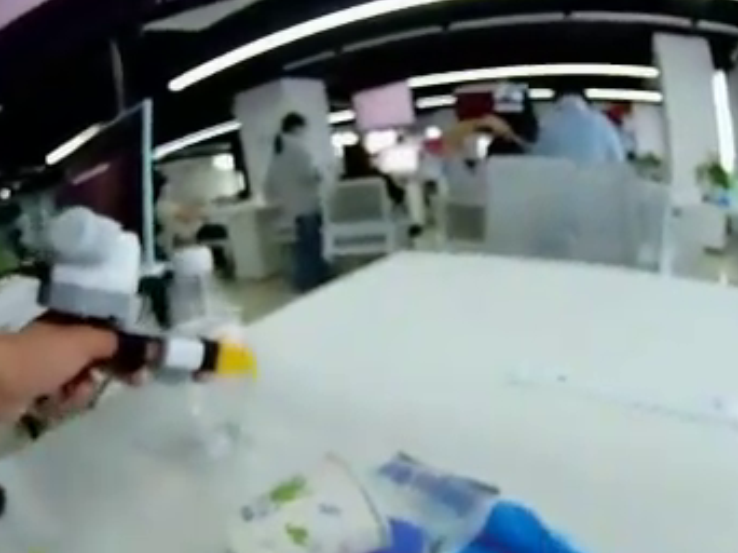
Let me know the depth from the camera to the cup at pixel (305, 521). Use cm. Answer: about 21.6 centimetres
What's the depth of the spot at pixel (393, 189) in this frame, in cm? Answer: about 317.3 centimetres
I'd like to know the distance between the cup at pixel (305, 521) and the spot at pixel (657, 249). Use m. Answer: about 2.174 metres
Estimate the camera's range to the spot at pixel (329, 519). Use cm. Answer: about 21.9 centimetres
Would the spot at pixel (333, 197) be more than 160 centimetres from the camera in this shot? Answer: yes
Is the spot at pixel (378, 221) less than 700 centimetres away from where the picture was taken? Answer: yes
